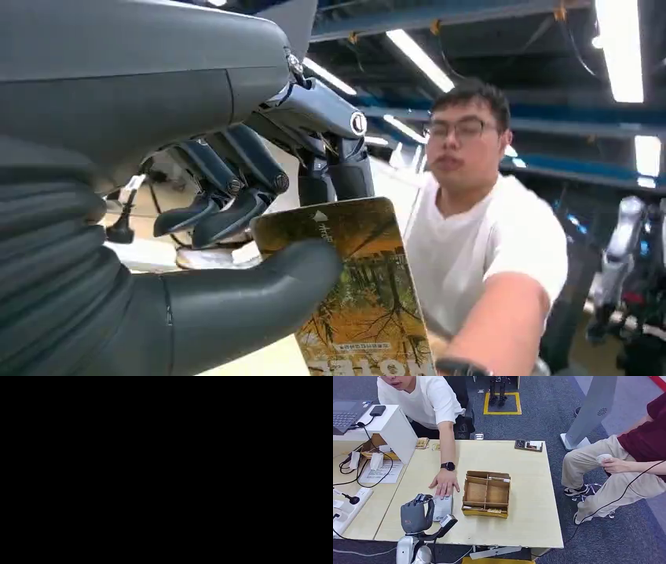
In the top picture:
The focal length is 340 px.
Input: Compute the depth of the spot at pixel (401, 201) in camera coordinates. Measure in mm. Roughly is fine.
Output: Around 593 millimeters.
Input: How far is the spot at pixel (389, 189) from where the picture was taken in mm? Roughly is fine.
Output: Estimated at 564 millimeters.
